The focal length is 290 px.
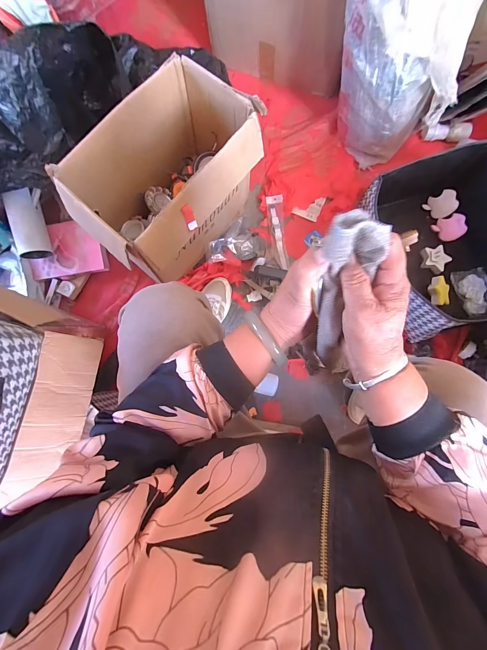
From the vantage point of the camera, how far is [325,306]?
26.9cm

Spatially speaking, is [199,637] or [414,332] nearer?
[199,637]

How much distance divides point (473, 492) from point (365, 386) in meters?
0.124

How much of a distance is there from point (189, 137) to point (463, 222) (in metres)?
0.790

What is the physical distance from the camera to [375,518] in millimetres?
212

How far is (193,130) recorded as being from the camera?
2.403 feet

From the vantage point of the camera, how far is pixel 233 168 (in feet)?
1.957

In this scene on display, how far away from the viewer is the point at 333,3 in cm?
66.3

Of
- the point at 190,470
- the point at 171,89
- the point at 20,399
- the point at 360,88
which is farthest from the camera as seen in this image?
the point at 360,88

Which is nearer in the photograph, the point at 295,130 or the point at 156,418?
the point at 156,418

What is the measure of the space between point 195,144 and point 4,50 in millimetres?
398

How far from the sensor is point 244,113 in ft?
1.879

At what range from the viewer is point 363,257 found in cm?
24.3

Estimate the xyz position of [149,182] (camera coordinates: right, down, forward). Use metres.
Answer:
(-0.248, -0.376, 0.756)

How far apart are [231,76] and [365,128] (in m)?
0.452

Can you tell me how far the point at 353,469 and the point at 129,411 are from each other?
220 mm

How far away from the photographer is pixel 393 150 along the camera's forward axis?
2.841 feet

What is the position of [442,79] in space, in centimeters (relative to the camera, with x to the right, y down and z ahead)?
(44.0, -54.2, 63.2)

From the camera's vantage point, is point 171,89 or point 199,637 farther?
point 171,89

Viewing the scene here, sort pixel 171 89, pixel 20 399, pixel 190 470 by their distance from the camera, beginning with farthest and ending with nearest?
pixel 171 89, pixel 20 399, pixel 190 470

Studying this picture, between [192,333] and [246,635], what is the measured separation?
27.0 centimetres

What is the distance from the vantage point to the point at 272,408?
0.793m

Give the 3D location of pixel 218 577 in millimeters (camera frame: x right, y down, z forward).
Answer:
(-15, 147, 166)
